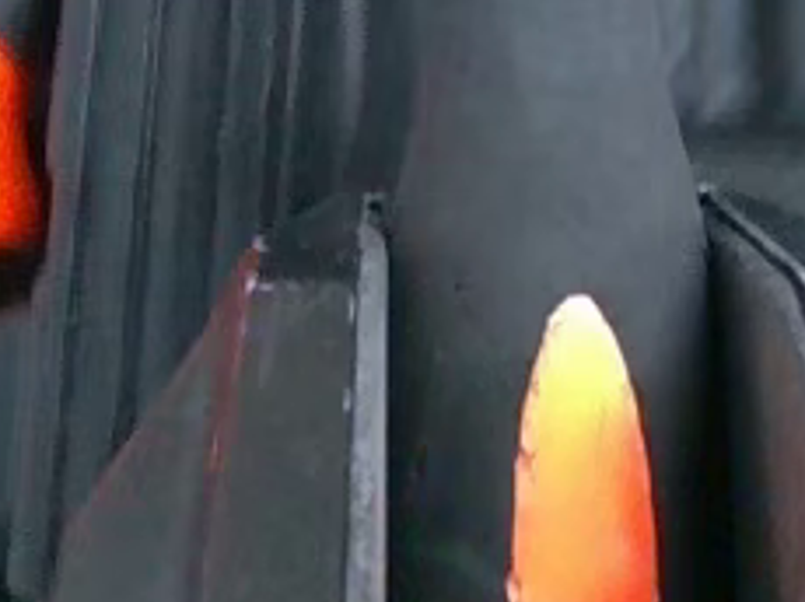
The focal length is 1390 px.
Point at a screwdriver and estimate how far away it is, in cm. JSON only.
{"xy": [551, 519], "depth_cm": 7.5}
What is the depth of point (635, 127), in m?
0.08
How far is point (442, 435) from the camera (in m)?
0.08
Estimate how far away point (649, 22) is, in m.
0.09
